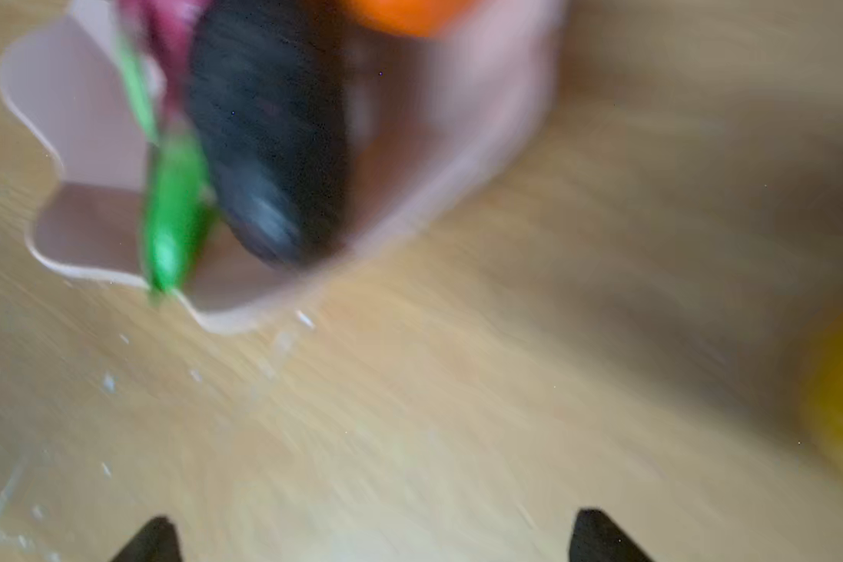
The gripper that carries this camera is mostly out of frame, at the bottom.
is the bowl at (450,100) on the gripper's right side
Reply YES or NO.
YES.
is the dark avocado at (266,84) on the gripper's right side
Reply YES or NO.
NO.
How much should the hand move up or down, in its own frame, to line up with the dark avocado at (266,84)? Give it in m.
Shift 0.064 m up.
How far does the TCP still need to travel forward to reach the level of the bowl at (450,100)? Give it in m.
Looks like 0.128 m.
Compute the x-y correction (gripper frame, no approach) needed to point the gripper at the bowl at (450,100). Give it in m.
Move 0.031 m right and 0.049 m up.
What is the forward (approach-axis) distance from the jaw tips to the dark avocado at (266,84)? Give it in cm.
That'd be 7.4 cm.
